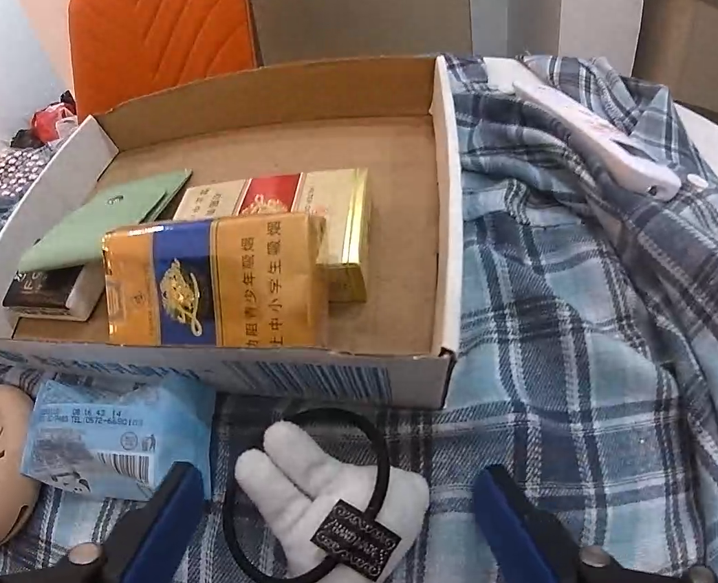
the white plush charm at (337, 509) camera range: 97 millimeters
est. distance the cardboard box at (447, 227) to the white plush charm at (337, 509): 89 millimeters
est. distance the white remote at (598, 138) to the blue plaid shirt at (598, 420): 131 millimeters
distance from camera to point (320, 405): 138 millimeters
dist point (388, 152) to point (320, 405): 143 millimeters
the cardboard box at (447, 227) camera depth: 130 millimeters
